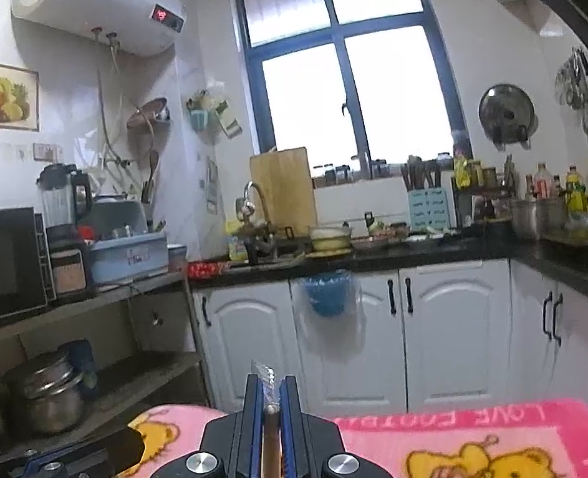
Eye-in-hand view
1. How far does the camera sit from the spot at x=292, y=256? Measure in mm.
1692 mm.
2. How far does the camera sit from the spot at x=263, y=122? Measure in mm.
2125 mm.
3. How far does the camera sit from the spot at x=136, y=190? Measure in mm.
1805 mm.
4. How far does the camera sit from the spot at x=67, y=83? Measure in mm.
1426 mm.
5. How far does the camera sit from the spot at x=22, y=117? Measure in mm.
1204 mm.
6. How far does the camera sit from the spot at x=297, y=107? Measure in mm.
2085 mm.
